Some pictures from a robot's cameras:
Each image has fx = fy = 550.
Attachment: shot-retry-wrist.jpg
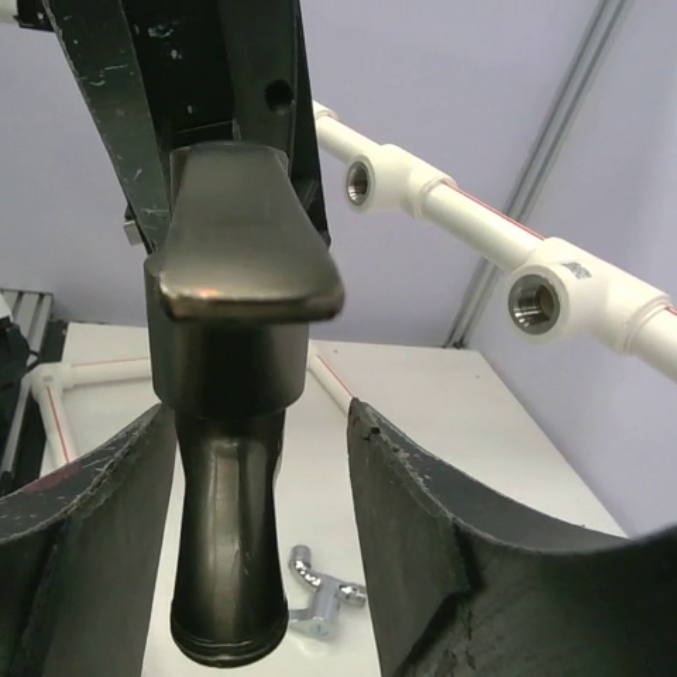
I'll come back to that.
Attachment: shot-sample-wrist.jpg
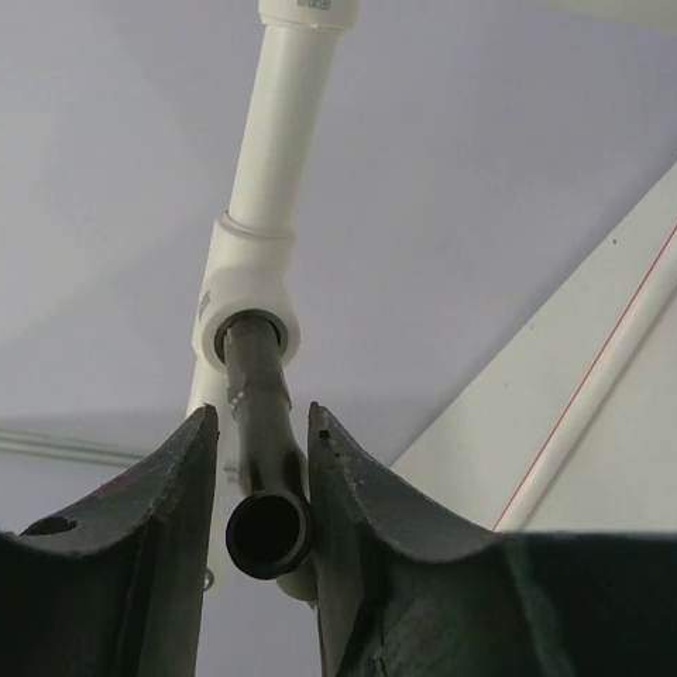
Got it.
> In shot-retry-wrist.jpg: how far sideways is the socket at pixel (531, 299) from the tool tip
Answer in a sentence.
With respect to the gripper tips, the lateral displacement of the socket at pixel (531, 299) is 12.3 centimetres to the right.
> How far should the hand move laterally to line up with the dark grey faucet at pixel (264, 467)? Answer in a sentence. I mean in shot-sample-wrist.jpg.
The lateral move that lines the hand up with the dark grey faucet at pixel (264, 467) is 0.1 centimetres to the right.
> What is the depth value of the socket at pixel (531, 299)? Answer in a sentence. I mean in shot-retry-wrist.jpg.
Along the camera's viewing axis, the socket at pixel (531, 299) is 25.7 centimetres out.
